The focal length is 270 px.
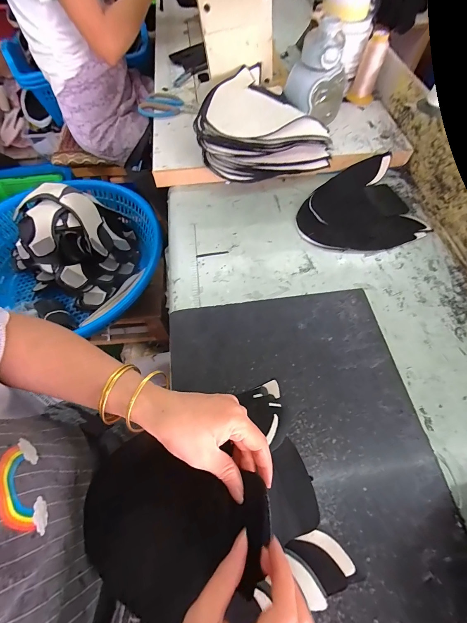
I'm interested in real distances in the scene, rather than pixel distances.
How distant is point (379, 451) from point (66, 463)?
330mm

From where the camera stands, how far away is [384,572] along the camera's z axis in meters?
0.267

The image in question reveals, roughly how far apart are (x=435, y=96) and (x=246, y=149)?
36.3 centimetres

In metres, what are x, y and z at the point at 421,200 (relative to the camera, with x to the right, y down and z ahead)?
(0.394, -0.233, 0.573)

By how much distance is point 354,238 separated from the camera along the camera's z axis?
0.511 m

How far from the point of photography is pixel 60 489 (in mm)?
227

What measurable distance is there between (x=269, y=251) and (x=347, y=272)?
14.1 centimetres

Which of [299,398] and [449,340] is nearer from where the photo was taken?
[299,398]

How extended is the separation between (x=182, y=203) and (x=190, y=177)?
60 mm

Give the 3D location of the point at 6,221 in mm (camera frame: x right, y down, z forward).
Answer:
(-655, -261, 790)

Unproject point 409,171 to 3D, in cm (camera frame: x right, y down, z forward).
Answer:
(38.6, -30.6, 59.9)

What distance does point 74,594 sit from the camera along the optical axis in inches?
9.00

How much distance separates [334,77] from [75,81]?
0.737 meters

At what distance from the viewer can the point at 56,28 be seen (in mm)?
727

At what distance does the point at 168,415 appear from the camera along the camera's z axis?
23.4 centimetres

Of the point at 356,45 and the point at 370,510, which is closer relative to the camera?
the point at 370,510

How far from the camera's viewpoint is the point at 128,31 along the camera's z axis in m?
0.713

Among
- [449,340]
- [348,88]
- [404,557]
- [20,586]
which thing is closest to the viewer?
[20,586]

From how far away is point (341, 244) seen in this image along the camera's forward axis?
0.505 meters

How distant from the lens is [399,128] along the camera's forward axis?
2.030 ft

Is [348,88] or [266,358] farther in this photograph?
[348,88]

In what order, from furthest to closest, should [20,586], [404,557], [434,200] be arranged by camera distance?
[434,200], [404,557], [20,586]

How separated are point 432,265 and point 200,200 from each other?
452mm
